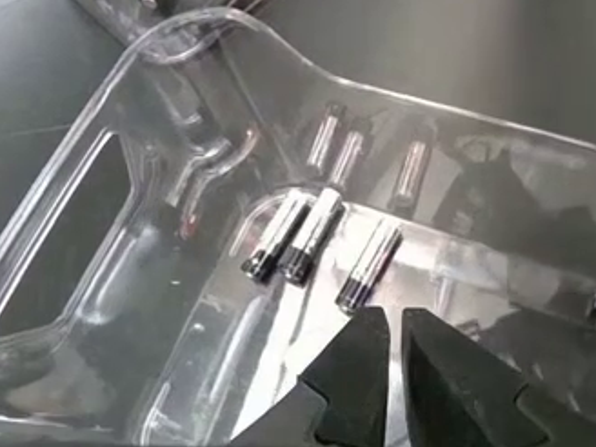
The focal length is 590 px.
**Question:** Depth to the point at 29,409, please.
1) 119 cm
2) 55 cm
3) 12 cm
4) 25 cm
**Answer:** 4) 25 cm

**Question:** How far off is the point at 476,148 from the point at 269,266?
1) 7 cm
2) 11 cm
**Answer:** 2) 11 cm

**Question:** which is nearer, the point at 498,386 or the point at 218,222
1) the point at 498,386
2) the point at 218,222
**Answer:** 1) the point at 498,386

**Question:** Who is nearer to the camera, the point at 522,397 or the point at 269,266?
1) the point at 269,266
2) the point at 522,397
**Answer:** 2) the point at 522,397

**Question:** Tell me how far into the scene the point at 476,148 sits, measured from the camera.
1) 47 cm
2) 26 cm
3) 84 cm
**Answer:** 2) 26 cm

